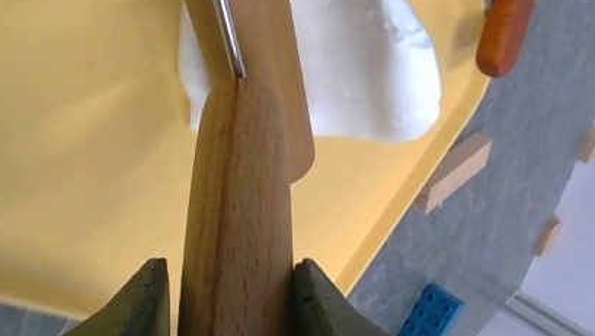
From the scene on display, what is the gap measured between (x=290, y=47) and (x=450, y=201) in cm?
33.0

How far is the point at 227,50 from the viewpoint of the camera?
6.75 inches

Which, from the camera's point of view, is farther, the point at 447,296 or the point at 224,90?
the point at 447,296

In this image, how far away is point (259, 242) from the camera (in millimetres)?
136

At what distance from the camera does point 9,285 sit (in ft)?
0.63

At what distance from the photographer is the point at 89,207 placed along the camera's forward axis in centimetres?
21.0

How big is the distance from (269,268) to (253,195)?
1.9 centimetres

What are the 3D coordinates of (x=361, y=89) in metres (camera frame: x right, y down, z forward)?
(0.021, -0.027, 0.222)

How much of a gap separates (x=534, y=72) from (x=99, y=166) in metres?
0.38

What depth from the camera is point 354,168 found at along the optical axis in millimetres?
339

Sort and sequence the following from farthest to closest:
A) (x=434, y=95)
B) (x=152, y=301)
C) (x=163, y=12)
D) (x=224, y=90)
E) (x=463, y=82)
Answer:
(x=463, y=82), (x=434, y=95), (x=163, y=12), (x=224, y=90), (x=152, y=301)

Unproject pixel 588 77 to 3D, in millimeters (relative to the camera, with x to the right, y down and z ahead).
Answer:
(268, -83, 617)

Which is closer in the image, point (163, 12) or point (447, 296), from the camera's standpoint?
point (163, 12)

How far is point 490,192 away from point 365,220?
0.22 m

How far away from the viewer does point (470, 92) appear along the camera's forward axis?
385 millimetres

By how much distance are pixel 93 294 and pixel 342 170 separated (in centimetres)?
14.8

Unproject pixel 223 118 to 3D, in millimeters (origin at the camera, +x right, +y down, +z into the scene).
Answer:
(-20, -13, 163)

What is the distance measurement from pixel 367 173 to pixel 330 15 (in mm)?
154

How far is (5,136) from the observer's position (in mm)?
172

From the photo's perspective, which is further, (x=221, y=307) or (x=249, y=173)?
(x=249, y=173)

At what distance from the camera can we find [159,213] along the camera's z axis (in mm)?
239

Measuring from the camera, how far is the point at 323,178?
1.048ft

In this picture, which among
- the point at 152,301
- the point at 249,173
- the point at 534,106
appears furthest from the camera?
the point at 534,106
